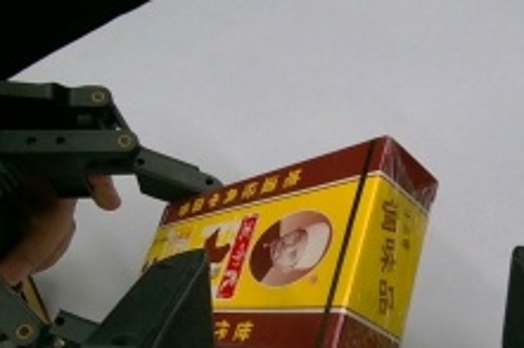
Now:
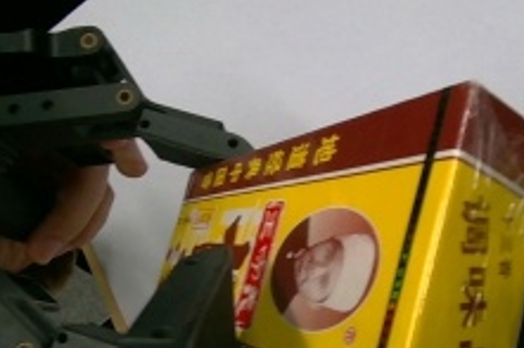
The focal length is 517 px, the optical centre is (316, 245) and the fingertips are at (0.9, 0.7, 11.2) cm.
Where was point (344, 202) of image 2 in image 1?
[308, 207]
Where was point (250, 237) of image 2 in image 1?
[229, 240]
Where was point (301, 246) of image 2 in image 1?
[274, 237]
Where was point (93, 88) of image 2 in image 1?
[99, 132]
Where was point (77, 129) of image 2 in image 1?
[78, 161]
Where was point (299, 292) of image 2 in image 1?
[274, 265]
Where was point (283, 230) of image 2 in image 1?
[258, 231]
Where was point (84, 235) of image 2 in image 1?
[49, 263]
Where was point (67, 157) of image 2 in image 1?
[53, 187]
